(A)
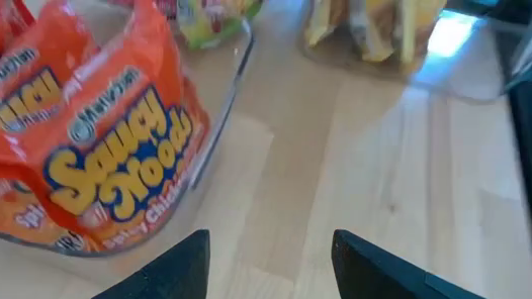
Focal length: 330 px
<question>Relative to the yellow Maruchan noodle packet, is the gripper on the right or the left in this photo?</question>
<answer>Left.</answer>
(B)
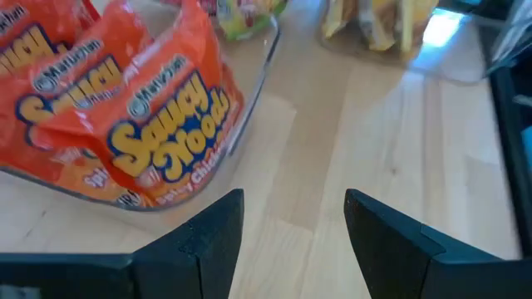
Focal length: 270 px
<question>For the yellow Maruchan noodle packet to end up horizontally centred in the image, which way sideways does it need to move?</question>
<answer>Left.</answer>
